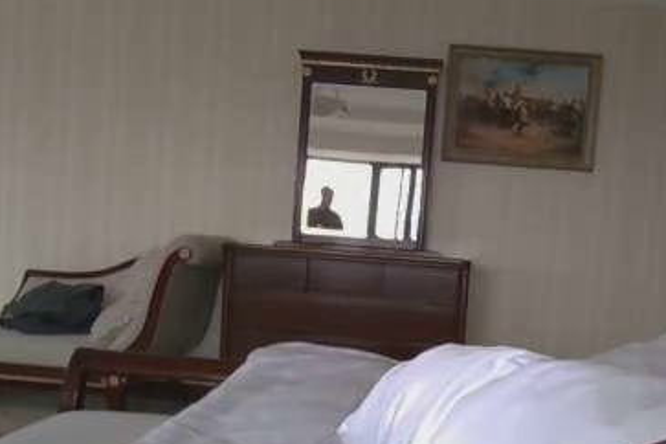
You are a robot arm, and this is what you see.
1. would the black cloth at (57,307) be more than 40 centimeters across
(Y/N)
N
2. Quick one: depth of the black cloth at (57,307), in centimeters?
327.0
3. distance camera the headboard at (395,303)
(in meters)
3.357
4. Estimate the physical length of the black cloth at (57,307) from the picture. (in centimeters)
42.6
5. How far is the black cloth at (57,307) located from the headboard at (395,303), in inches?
60.4
